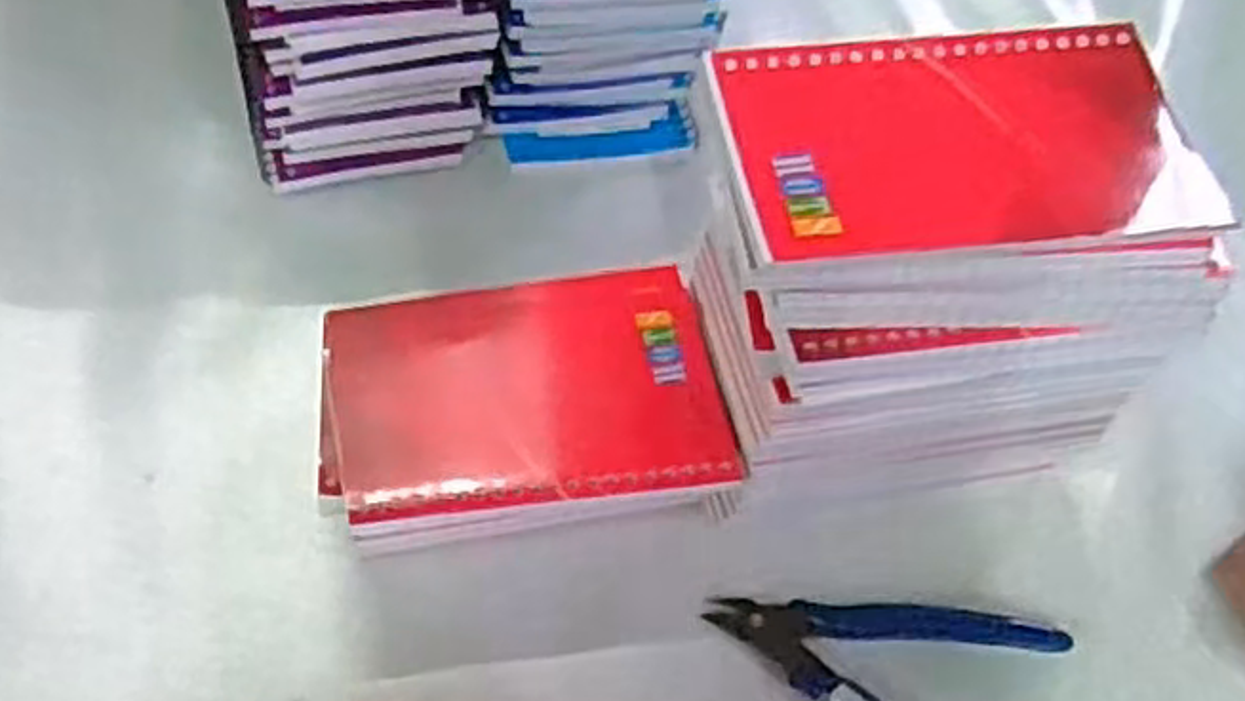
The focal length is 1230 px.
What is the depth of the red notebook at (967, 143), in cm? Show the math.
Opposite edges: (736, 190), (1202, 160)
Actual size ≈ 13.3 cm
Size in the image = √((1202 - 736)² + (190 - 160)²) = 467 px
Distance from the camera = focal length × actual size / size in the image = 1230 × 13.3 / 467 = 35.0 cm
